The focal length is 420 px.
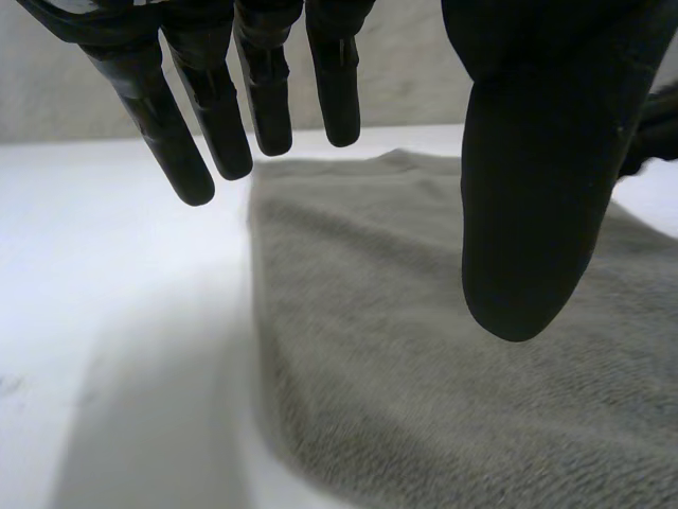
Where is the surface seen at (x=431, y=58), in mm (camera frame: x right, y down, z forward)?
(173, -376, 781)

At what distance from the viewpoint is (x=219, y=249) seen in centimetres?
33.7

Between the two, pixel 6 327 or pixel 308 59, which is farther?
pixel 308 59

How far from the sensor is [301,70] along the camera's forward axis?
71.7 cm

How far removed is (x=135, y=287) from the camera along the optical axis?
28.5cm

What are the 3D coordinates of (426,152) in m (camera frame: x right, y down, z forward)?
(0.130, -0.160, 0.627)

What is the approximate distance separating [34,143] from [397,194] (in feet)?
1.89

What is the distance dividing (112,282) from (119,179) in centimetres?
24.8

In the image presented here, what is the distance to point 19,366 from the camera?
217 millimetres

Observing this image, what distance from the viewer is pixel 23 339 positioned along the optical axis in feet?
0.77

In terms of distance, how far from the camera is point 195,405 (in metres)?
0.20

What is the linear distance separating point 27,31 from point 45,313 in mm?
538

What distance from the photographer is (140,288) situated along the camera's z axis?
0.28m

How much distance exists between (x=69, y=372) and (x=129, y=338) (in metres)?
0.03

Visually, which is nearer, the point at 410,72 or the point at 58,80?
the point at 58,80

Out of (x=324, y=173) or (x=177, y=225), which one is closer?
(x=177, y=225)

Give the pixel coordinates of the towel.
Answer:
(424, 371)

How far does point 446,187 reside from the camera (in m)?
0.48
